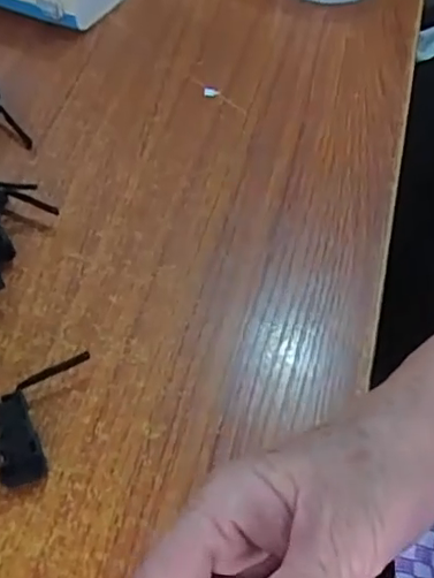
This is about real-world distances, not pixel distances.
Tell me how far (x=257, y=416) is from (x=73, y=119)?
0.247m

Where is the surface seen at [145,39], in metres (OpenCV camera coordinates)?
(-0.057, -0.197, 0.522)

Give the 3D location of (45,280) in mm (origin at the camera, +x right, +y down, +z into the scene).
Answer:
(-95, -4, 355)

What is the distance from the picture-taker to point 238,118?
439 mm

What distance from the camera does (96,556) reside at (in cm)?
26.7

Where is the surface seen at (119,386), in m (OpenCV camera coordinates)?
(-0.049, 0.048, 0.317)

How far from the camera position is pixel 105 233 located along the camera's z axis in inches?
14.80

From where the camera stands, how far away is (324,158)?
417 millimetres

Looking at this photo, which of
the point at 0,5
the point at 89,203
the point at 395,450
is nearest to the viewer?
the point at 395,450

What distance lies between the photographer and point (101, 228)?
1.243ft

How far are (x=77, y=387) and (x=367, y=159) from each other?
23.0cm

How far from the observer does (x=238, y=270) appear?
0.365 m

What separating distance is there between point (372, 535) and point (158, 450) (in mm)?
129

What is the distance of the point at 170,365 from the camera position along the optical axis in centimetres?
32.6

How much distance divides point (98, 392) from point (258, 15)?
0.346 metres

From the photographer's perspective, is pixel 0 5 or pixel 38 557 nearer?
pixel 38 557

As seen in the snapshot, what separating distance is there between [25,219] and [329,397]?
8.06 inches

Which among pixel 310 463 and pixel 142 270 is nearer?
pixel 310 463

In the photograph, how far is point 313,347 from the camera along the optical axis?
33.7 centimetres

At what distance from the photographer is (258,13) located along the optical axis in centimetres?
52.1

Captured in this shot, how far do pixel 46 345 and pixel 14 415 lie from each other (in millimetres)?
49

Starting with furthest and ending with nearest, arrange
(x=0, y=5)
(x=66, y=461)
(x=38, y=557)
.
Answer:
(x=0, y=5) → (x=66, y=461) → (x=38, y=557)
